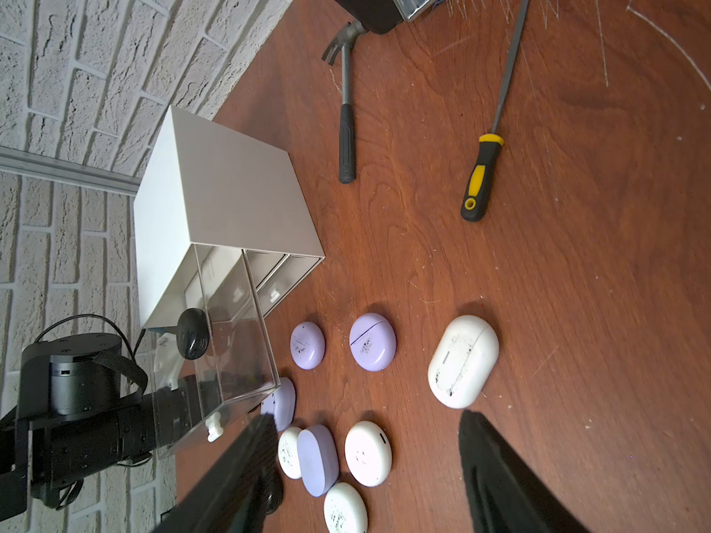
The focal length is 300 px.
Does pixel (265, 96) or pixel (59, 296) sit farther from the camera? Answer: pixel (59, 296)
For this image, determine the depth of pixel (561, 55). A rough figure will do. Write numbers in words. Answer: one hundred ninety-five millimetres
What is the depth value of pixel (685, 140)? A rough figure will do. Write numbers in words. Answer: one hundred fifty-four millimetres
